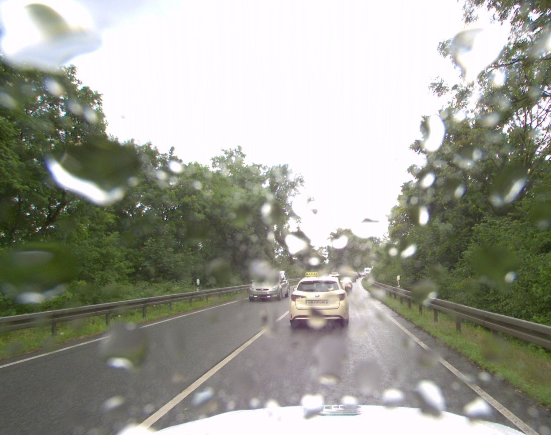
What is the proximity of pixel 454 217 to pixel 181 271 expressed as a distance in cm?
1582

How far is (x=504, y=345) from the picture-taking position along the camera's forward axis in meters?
6.48

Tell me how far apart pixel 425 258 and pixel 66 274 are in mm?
15716

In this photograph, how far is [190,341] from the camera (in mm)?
8289

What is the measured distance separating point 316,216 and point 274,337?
6617 centimetres

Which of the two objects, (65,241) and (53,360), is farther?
(65,241)

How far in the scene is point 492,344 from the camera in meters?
5.79

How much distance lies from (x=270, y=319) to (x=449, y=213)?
11714 mm

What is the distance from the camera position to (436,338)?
23.7 ft

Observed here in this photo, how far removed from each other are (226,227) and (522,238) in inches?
917

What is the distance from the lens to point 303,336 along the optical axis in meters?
9.05

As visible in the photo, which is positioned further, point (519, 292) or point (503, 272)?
point (503, 272)

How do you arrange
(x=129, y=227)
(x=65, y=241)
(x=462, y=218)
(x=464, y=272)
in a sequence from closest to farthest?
(x=464, y=272), (x=65, y=241), (x=462, y=218), (x=129, y=227)

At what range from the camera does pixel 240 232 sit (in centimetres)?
3327

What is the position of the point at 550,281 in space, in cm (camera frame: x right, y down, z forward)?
(619, 136, 701)

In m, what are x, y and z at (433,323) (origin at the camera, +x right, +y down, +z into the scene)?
(4.44, 2.92, 9.09)

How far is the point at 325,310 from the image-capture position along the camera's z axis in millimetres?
9187

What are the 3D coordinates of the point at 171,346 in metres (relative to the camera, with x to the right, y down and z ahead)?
(-2.20, 2.76, 7.70)

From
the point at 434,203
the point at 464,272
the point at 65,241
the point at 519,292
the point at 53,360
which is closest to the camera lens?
the point at 53,360

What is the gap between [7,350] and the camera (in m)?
7.97

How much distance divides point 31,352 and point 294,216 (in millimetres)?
62655

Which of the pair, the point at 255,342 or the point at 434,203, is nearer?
the point at 255,342

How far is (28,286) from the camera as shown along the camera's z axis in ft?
37.1
